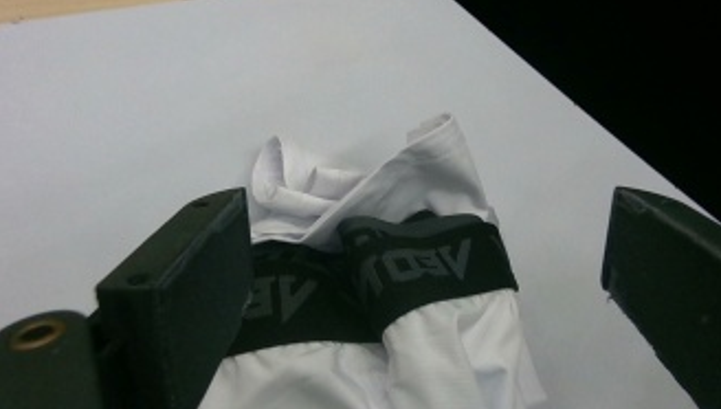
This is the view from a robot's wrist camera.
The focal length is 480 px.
Q: How far are the spot at (x=387, y=291) and the spot at (x=205, y=64) from each other? [cm] Return JSON.
A: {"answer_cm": 23.9}
Q: Is the spot at (x=49, y=159) more distant from the camera than 40 cm? Return JSON.
A: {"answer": false}
Q: So how far away from us is the spot at (x=247, y=161) in this picture? [cm] Return JSON.
A: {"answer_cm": 30.8}
Q: Which of these two is further from the camera: the spot at (x=387, y=291), the spot at (x=205, y=64)? Return JSON.
A: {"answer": "spot at (x=205, y=64)"}
